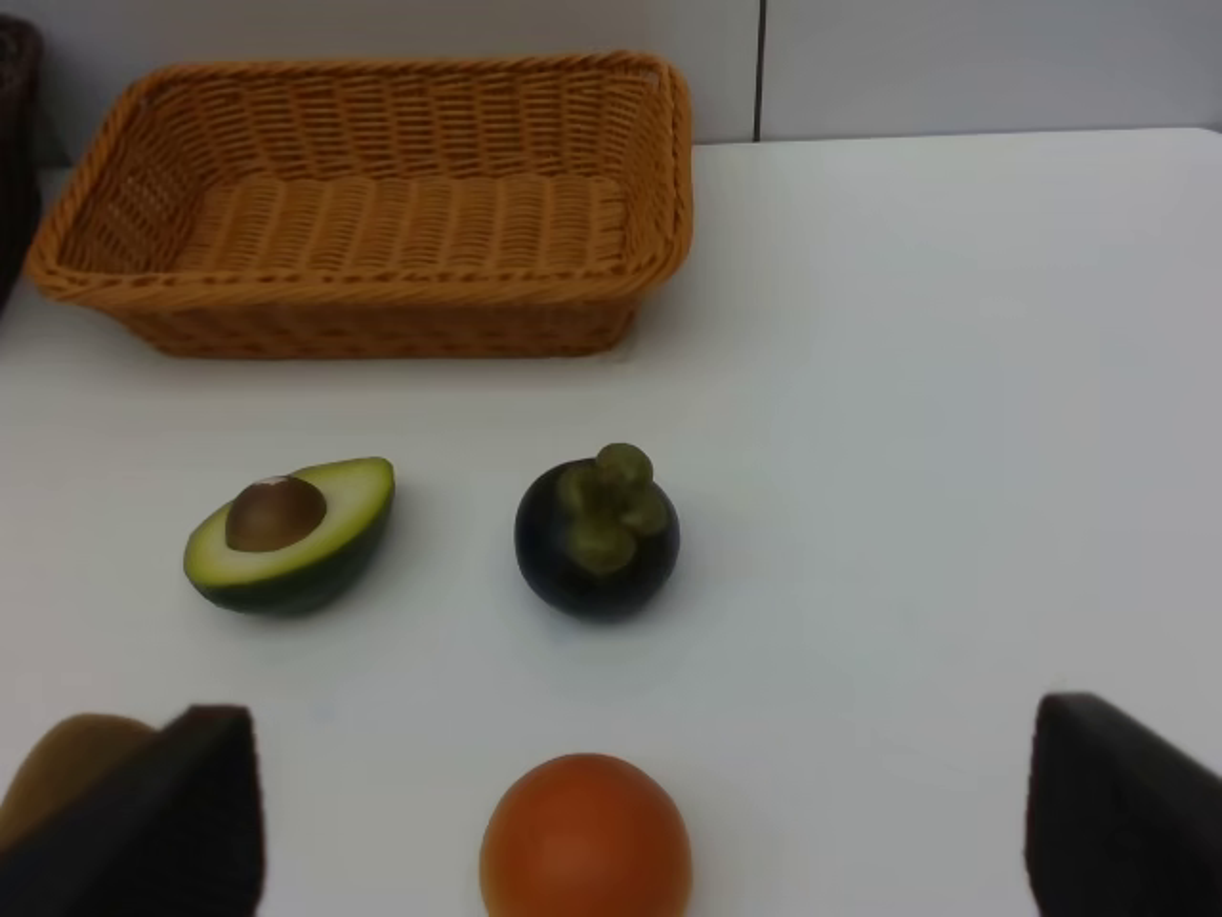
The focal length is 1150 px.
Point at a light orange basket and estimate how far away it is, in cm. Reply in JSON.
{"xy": [375, 209], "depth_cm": 65.5}
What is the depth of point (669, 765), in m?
0.409
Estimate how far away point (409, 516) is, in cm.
49.8
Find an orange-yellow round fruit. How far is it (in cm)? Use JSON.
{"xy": [583, 839], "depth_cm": 33.2}
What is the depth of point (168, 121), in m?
0.641
